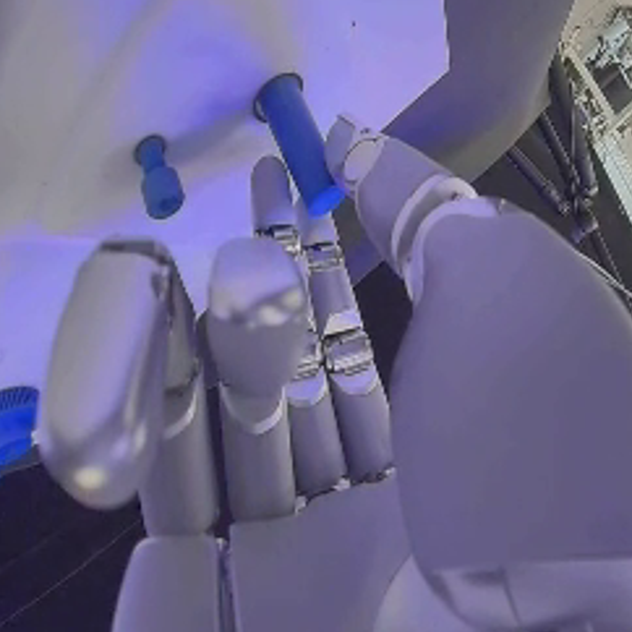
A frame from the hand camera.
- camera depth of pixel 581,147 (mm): 454
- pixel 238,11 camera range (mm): 92
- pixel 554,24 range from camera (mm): 215
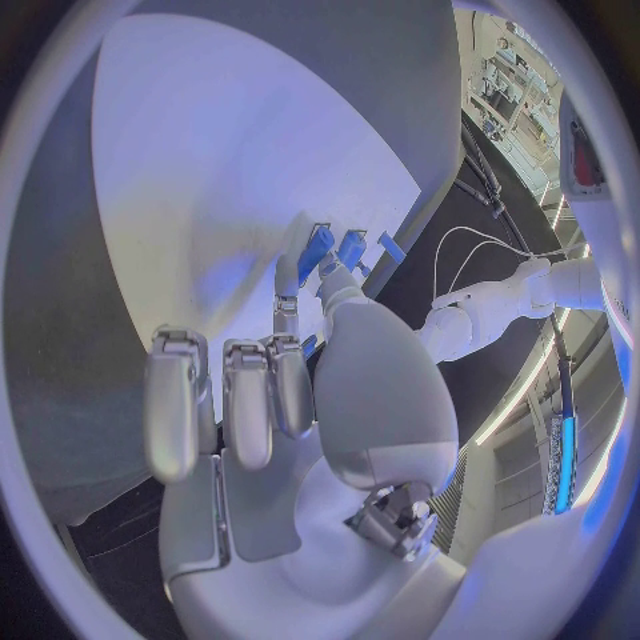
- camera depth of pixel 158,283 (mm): 71
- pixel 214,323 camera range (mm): 122
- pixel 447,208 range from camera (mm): 519
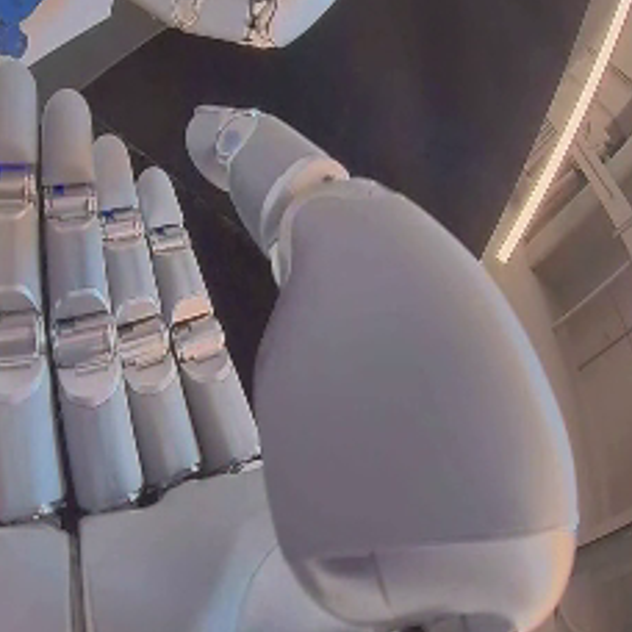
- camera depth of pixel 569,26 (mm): 848
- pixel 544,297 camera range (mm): 2627
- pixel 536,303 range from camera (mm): 2562
